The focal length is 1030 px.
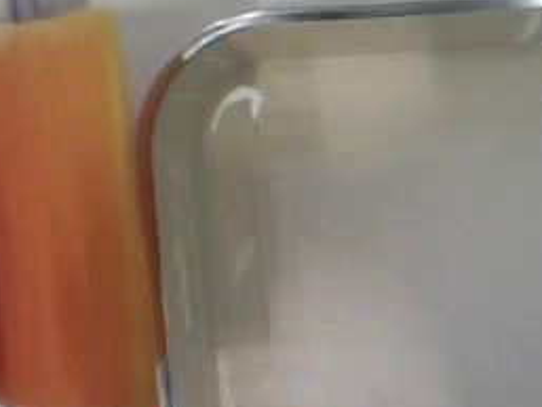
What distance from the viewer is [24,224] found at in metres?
0.188

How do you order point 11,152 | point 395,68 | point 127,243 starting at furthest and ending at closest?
point 395,68
point 11,152
point 127,243

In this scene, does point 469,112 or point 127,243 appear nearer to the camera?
point 127,243

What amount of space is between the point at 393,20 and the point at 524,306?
7.4cm

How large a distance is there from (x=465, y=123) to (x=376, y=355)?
0.193 ft

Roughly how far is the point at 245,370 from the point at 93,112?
0.109 meters

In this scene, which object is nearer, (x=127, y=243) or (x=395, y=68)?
(x=127, y=243)

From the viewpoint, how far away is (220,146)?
242 millimetres

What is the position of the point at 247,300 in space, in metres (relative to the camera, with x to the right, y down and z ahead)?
(-0.006, 0.023, 0.247)

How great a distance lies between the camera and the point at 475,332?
9.67 inches

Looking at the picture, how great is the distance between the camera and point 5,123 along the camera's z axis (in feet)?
0.629

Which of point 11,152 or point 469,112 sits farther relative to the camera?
point 469,112

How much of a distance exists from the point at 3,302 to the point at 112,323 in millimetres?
55

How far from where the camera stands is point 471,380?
0.248 meters

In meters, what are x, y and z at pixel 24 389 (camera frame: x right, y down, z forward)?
(-0.048, 0.036, 0.204)

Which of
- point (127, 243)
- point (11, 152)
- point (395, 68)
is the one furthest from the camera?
point (395, 68)

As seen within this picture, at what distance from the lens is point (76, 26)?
15.7cm

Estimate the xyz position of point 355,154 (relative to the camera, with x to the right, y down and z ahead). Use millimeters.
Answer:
(20, -11, 241)

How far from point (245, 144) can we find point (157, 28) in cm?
3.4

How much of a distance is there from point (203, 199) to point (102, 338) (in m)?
0.081

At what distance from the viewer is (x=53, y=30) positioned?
166 millimetres

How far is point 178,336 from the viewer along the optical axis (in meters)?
0.247

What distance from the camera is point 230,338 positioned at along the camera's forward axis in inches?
9.78
